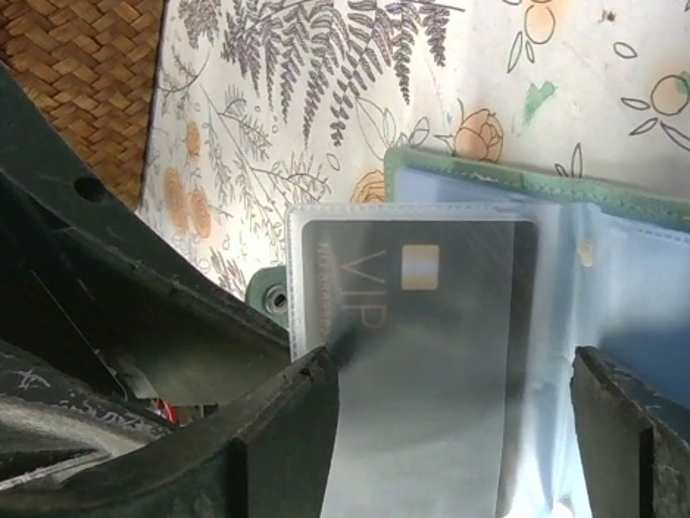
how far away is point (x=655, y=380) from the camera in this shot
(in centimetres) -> 13 cm
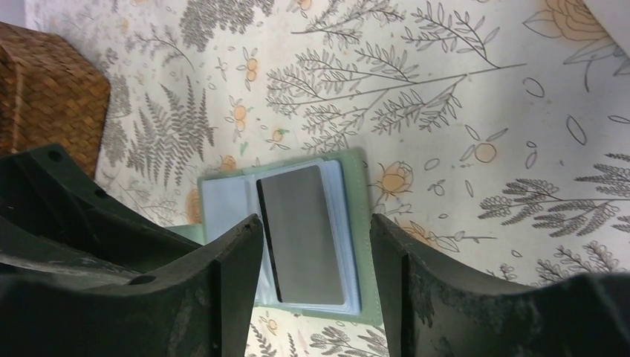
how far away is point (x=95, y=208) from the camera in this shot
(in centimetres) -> 18 cm
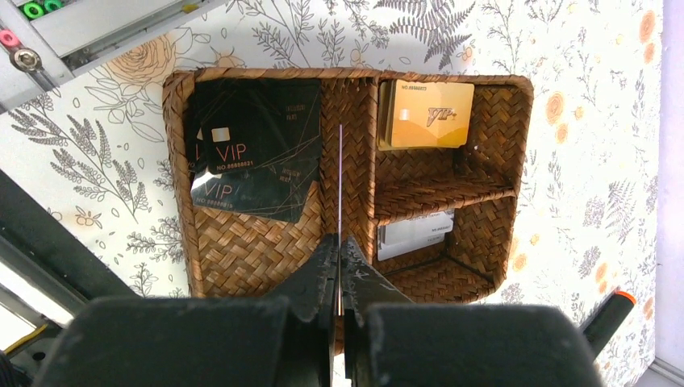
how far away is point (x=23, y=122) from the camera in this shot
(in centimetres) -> 19 cm
